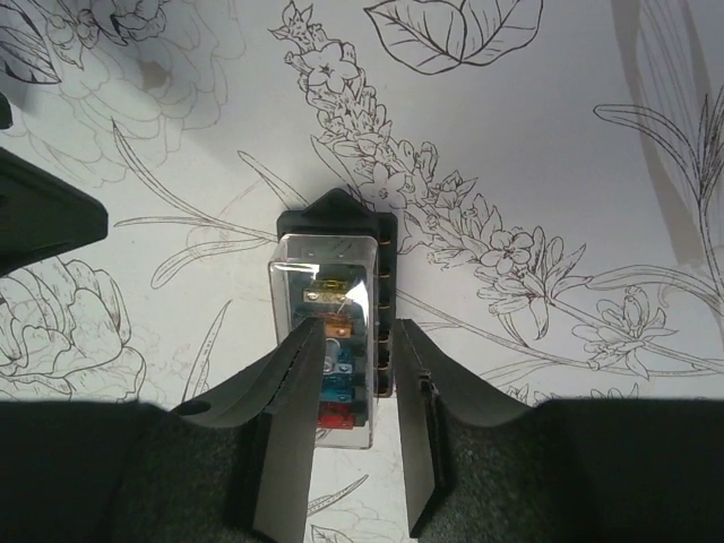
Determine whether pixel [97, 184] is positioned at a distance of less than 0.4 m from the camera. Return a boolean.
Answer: true
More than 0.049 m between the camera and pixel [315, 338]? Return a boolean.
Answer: true
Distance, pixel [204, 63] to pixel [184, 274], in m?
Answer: about 0.096 m
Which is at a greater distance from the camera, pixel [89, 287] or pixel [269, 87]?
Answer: pixel [89, 287]
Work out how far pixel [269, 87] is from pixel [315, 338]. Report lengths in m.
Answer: about 0.113 m
